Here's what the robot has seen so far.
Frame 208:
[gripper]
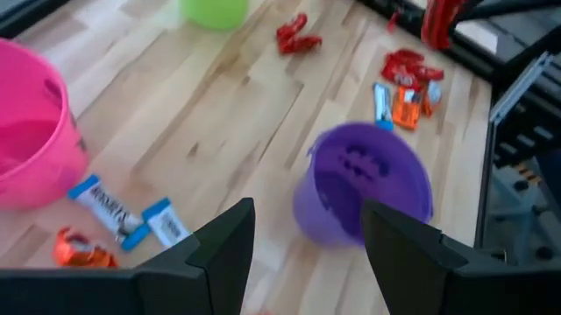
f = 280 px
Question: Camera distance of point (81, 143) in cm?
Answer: 30.7cm.

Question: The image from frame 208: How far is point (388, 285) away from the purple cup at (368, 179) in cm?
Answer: 32.4cm.

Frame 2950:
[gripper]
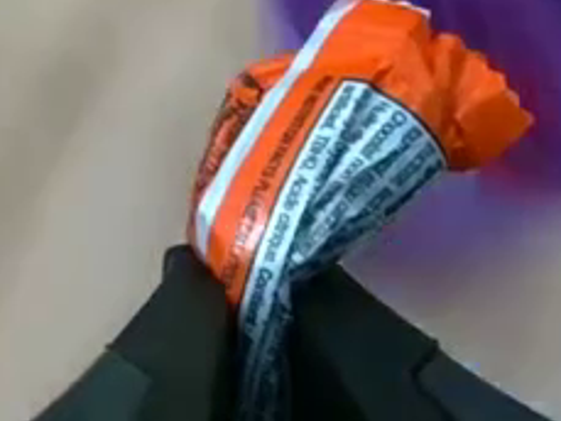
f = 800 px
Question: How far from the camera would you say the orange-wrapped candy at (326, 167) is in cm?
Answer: 9.5cm.

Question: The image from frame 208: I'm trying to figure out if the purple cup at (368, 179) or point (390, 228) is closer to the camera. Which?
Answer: Point (390, 228).

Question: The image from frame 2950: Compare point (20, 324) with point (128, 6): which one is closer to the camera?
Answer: Point (20, 324).

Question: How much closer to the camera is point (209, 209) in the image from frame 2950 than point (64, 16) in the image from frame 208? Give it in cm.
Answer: 30.4cm.

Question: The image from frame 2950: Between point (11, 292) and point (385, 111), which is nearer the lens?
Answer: Point (385, 111).

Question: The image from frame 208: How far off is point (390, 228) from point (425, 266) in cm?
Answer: 1.7cm.

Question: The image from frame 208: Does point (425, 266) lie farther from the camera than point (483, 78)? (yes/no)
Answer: No.

